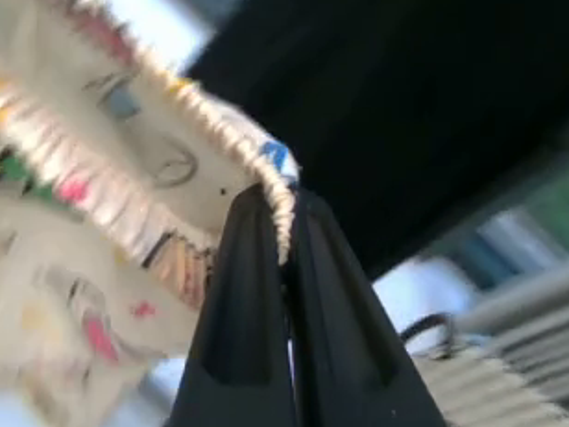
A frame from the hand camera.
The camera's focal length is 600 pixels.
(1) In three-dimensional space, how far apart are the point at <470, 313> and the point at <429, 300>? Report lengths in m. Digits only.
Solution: 0.09
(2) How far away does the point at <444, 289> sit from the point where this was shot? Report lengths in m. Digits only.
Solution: 1.42
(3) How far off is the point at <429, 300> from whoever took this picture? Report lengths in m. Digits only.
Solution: 1.39
